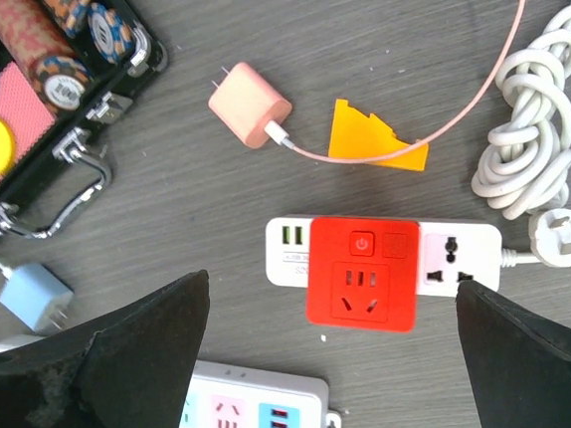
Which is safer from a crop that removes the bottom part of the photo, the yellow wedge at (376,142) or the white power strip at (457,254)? the yellow wedge
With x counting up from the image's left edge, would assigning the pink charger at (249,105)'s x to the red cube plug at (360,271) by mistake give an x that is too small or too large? too small
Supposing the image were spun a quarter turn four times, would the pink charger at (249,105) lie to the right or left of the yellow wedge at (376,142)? left
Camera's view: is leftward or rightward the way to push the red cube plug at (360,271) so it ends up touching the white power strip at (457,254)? rightward
